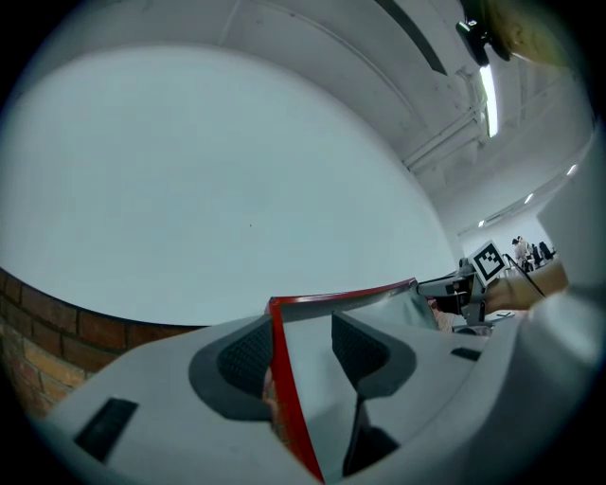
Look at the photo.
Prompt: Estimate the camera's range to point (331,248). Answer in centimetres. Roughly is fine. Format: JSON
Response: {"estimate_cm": 23}

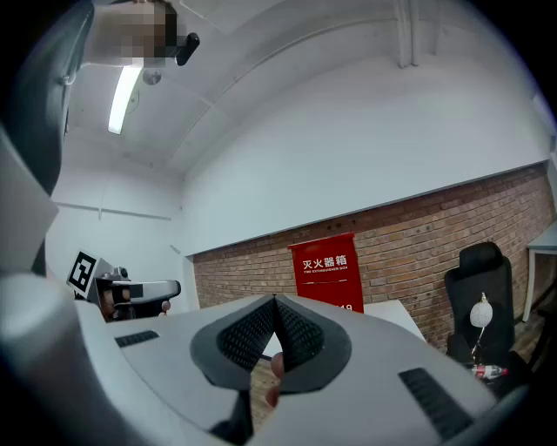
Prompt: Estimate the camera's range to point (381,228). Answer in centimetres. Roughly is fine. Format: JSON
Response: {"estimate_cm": 83}

